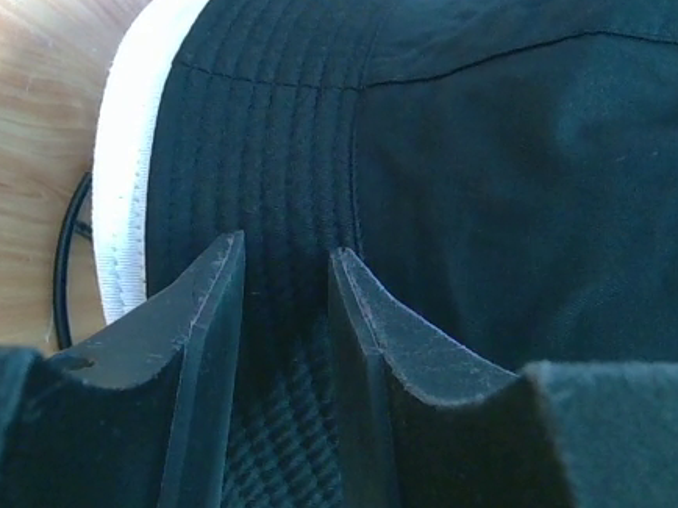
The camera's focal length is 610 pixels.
Is the end effector's horizontal position to the right of the black hat seen at (539, 149)? Format: JSON

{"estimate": false}

hey, in this photo is the black brim seen at (255, 119) on the left or right side of the black hat seen at (539, 149)? Format: JSON

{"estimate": "left"}

